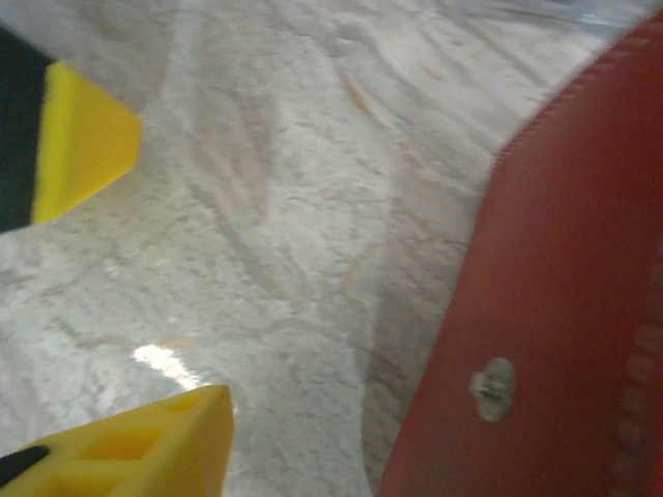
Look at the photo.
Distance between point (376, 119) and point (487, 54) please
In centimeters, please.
3.8 cm
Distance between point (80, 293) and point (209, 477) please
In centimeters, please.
8.1 cm
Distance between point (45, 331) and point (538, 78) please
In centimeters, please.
17.1 cm
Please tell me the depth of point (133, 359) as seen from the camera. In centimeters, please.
12.4 cm
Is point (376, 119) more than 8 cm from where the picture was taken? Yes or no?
yes
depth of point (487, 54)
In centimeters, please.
12.1 cm
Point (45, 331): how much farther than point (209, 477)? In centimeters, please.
4.9 cm
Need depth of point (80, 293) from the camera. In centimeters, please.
12.9 cm
